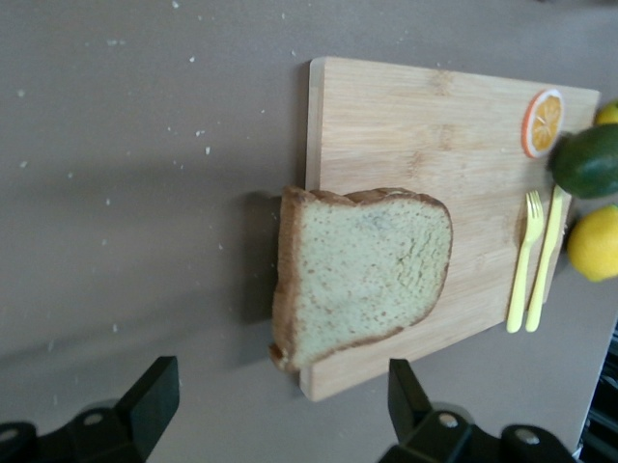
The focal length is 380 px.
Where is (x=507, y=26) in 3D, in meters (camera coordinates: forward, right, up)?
(0.295, 0.157, 0.165)

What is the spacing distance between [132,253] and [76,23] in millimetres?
108

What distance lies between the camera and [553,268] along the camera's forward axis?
0.426m

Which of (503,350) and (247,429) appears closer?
(247,429)

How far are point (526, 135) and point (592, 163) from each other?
5.9 centimetres

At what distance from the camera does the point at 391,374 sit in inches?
5.57

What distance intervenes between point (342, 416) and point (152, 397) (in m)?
0.239

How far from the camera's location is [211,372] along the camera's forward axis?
0.798ft

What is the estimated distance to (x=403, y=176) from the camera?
0.263m

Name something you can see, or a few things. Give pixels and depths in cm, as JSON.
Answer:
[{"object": "wooden cutting board", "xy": [435, 144], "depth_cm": 27.0}]

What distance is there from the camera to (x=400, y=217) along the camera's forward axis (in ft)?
0.809

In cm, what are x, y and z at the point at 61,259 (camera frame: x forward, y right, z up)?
(18.0, -12.2, -1.3)

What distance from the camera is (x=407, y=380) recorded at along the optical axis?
129 mm

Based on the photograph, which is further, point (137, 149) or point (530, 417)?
point (530, 417)

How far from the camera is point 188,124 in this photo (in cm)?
19.3

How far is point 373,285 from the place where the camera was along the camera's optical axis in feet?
0.830

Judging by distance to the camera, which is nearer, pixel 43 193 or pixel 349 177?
pixel 43 193

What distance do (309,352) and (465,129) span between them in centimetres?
20.0
